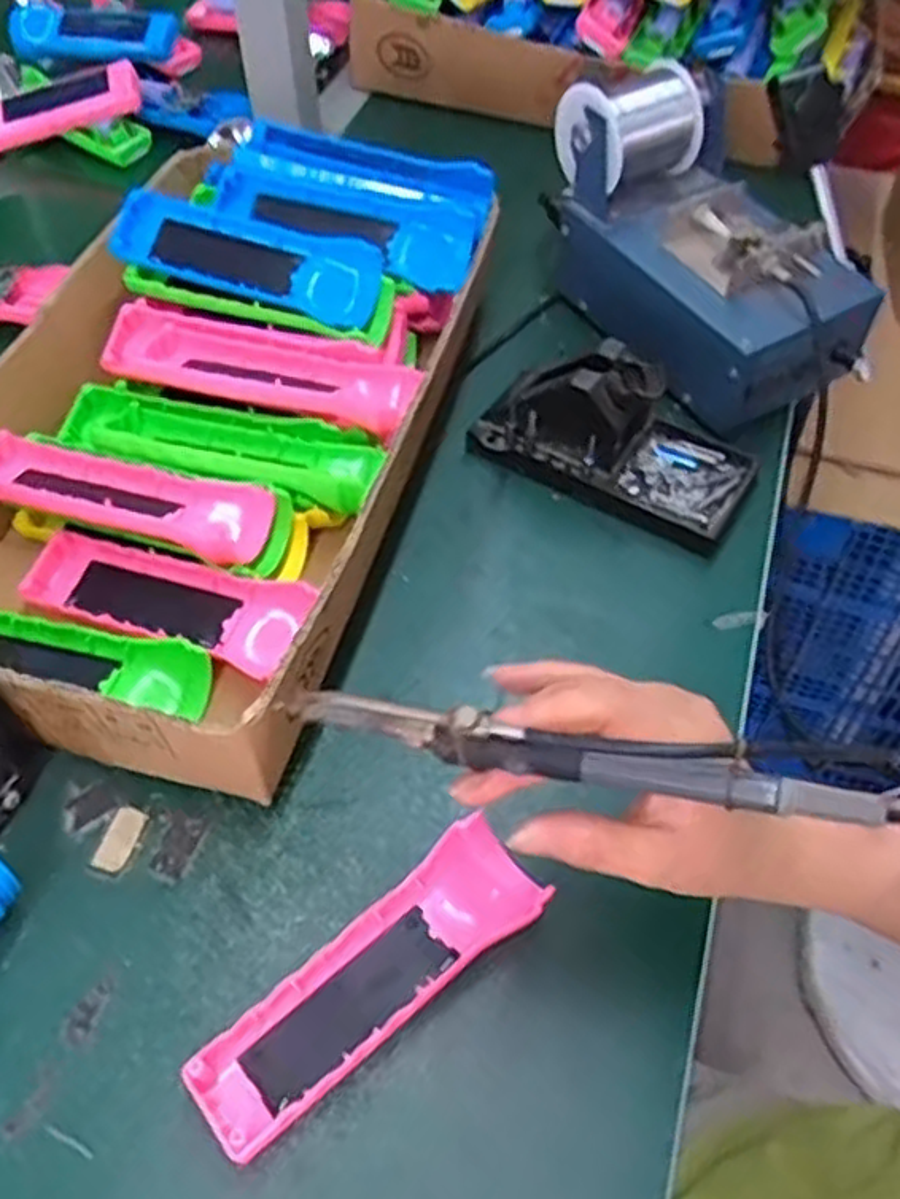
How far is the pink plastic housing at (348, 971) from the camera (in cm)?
39.1
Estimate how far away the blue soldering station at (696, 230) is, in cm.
60.2
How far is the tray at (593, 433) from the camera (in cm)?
55.3
